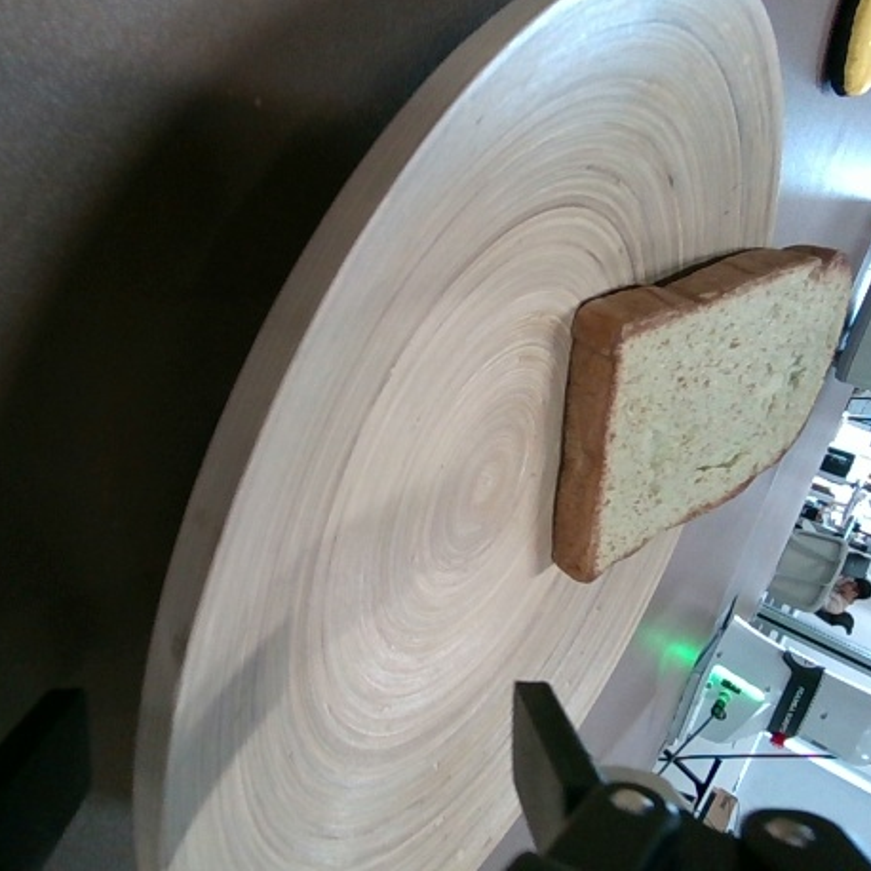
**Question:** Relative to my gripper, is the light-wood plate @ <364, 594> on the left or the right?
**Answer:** right

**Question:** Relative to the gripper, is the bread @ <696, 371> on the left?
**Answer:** no

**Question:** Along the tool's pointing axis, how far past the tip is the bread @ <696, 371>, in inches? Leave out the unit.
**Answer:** 4.2

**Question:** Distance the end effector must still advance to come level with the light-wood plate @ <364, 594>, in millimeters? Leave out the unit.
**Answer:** 40

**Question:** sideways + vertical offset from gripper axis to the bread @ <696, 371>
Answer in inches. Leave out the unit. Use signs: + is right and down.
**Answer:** (5.3, -2.8)

